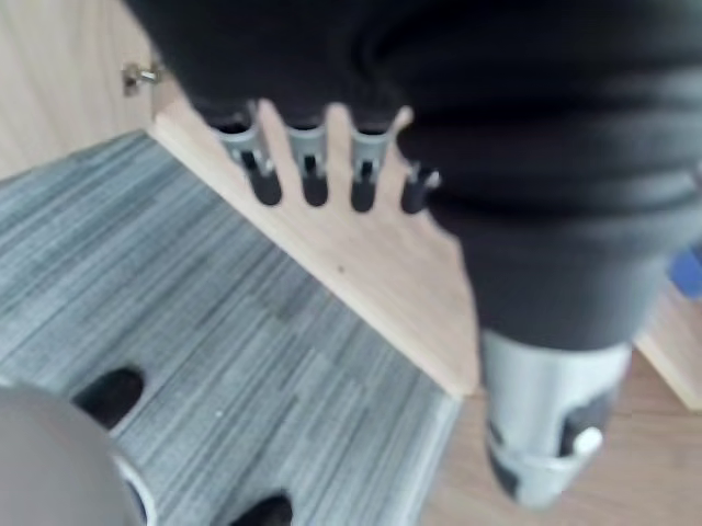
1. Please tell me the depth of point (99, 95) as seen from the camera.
41.7 centimetres.
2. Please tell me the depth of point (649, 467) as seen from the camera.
43.2 centimetres.
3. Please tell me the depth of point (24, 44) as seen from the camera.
29.7 centimetres.
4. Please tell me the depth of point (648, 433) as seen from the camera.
45.2 centimetres.
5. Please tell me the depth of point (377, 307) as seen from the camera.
67.2 centimetres.
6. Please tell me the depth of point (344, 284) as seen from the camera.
65.4 centimetres.
